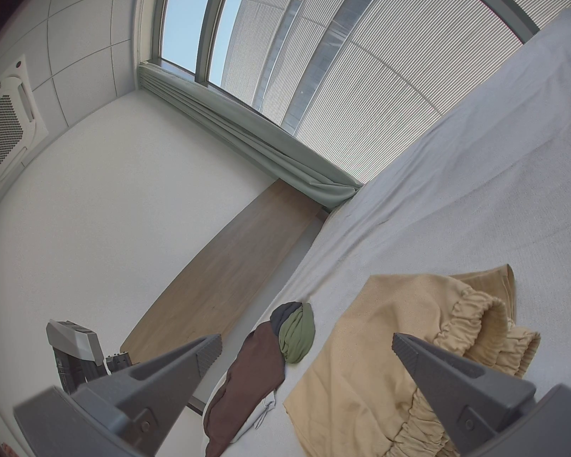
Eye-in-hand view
**Question:** If you stretched a string from the spot at x=386, y=149 straight to the spot at x=327, y=340, how long would it be?
**Answer:** 106.6 centimetres

**Question:** From the camera, how far is the spot at x=140, y=230?
**Answer:** 94.1 centimetres

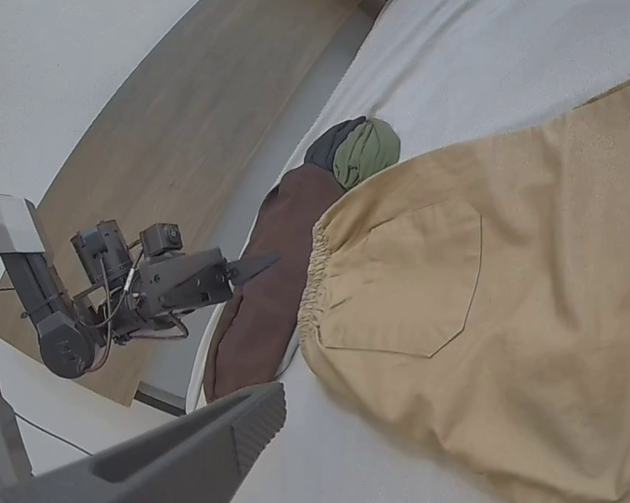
**Question:** If you stretched a string from the spot at x=613, y=27 straight to the spot at x=555, y=495, how long would it be?
**Answer:** 34.0 centimetres

**Question:** From the camera, how far is the spot at x=613, y=27?
**Answer:** 21.7 centimetres

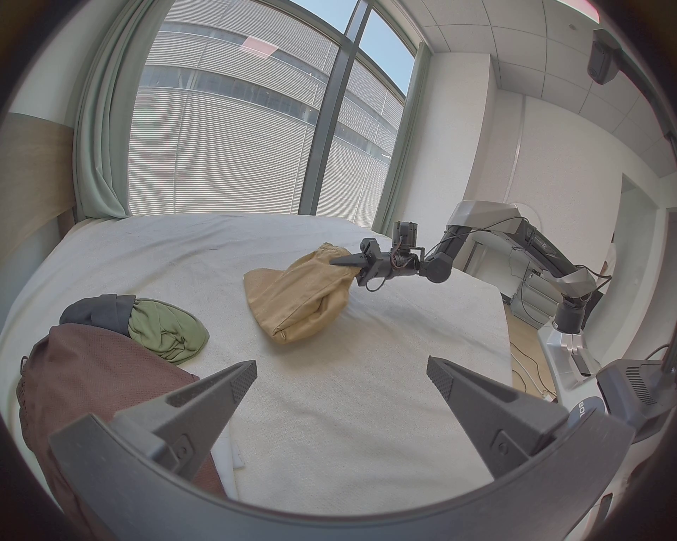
**Question:** If you stretched a string from the spot at x=452, y=349 straight to the spot at x=367, y=117, how long would it be?
**Answer:** 199.2 centimetres

**Question:** From the camera, how far is the spot at x=428, y=352?
**Answer:** 34.1 centimetres

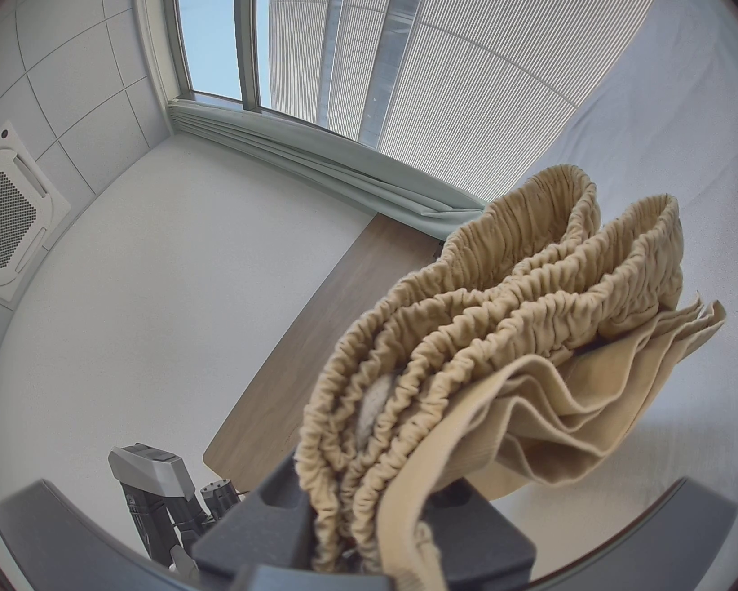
**Question:** If you stretched a string from the spot at x=236, y=265 straight to the spot at x=329, y=135, how long would it be?
**Answer:** 80.6 centimetres

**Question:** From the camera, how far is the spot at x=236, y=274?
**Answer:** 102.8 centimetres

